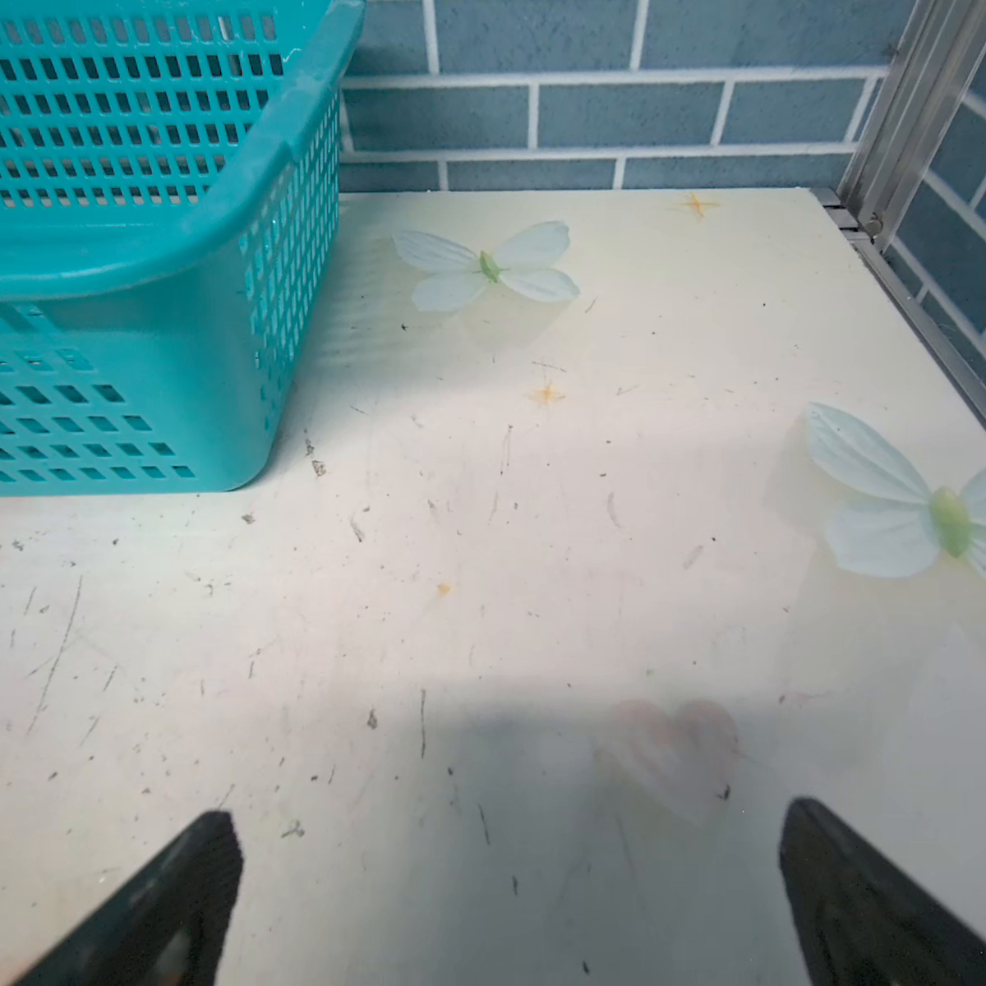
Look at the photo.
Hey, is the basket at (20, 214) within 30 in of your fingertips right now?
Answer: yes
